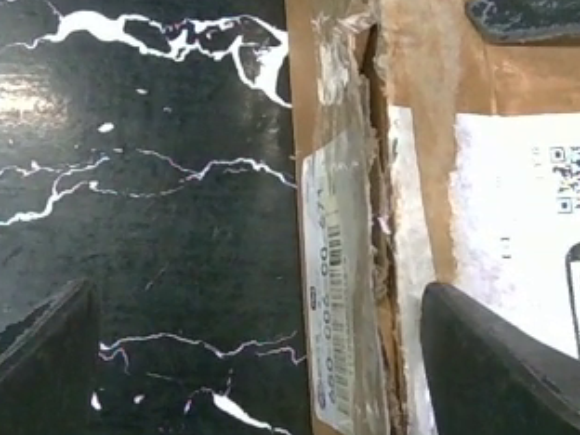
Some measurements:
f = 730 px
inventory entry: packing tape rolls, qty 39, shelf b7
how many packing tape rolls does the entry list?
the entry lists 39 rolls of packing tape.
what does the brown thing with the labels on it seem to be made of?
cardboard
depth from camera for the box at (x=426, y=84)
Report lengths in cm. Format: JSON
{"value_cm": 16.2}
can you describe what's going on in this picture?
a worn brown cardboard box with clear tape and white labels sits on the right, on a glossy black surface with white marble-like veins. dark gripper fingers poke in from the lower left and lower right. part of a qr code shows on the label at the right edge.
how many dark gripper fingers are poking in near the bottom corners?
two
